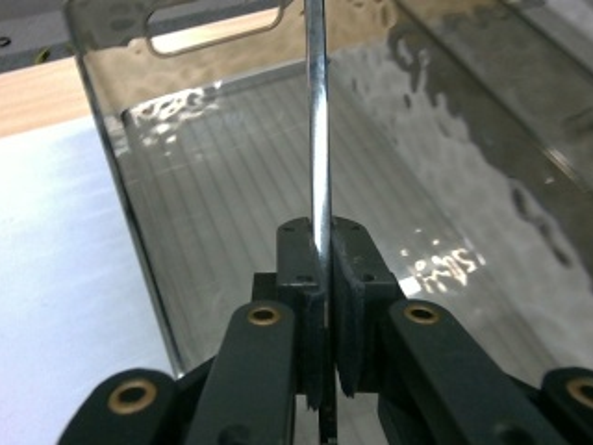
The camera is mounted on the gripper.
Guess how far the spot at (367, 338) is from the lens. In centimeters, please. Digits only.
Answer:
7.8
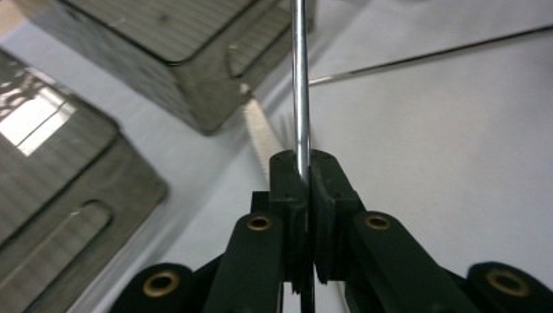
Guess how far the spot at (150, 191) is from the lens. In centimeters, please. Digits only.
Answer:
18.5
